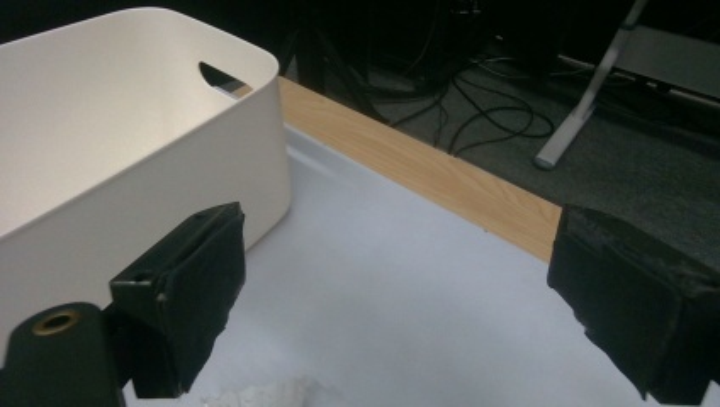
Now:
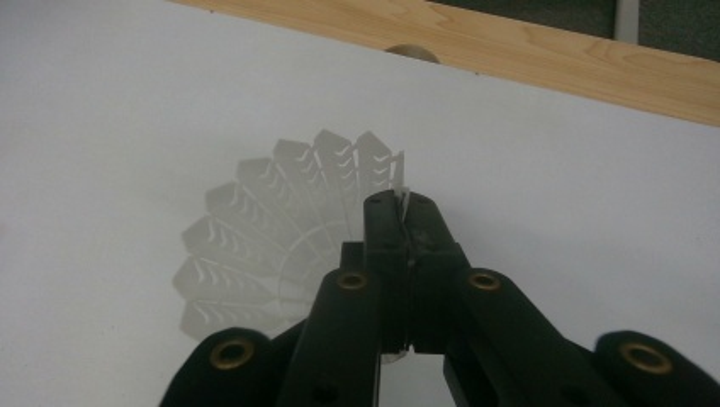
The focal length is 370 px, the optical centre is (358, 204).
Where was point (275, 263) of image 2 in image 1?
out of view
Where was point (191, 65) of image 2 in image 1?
[472, 280]
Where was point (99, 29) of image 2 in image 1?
[399, 225]
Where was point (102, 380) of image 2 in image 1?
out of view
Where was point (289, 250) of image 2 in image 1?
out of view
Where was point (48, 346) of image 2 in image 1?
out of view
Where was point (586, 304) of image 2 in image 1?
out of view
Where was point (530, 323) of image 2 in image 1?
on the gripper
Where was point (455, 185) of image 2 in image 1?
out of view
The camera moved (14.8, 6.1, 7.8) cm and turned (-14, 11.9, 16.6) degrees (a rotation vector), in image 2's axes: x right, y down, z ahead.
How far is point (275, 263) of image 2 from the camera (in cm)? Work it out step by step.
Match in image 1: out of view, so can't triangulate
Estimated depth ≈ 16.5 cm
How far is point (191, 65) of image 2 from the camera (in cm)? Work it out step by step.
Match in image 1: (472, 280)
Lens distortion: small
Corrected for the turn = (472, 280) rotated by (14, -11.9, -16.6) degrees = (395, 165)
Parallax in x = 395 − 191 = 204 px
Pixels from centre = 395 − 358 = 37 px
Depth = (focal length × move right − pixels from centre × move ahead) ÷ parallax = (370 × 14.8 − 37 × 7.8) ÷ 204 = (5476 − 288.6) ÷ 204 = 5187.4 ÷ 204 = 25.4 cm
